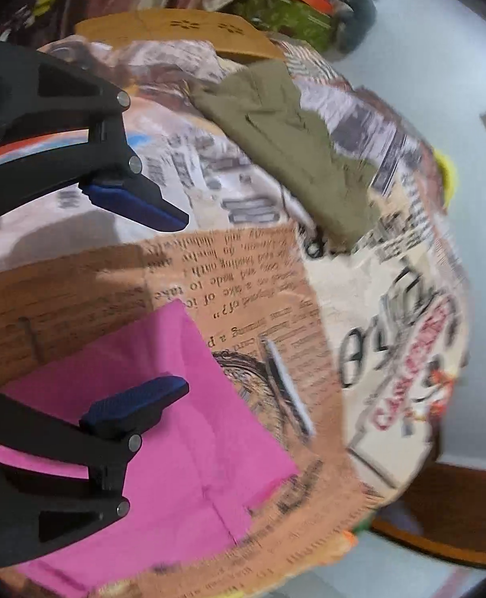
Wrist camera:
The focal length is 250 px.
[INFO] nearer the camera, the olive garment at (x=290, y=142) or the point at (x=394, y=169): The olive garment at (x=290, y=142).
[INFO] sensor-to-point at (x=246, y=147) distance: 21.6 cm.
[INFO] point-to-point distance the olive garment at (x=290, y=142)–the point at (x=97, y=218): 23.2 cm.
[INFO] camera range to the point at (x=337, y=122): 35.6 cm.
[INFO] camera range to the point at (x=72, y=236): 13.1 cm.
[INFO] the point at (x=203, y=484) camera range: 13.8 cm.
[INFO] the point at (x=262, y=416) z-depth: 19.9 cm.
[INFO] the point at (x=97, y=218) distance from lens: 14.2 cm.
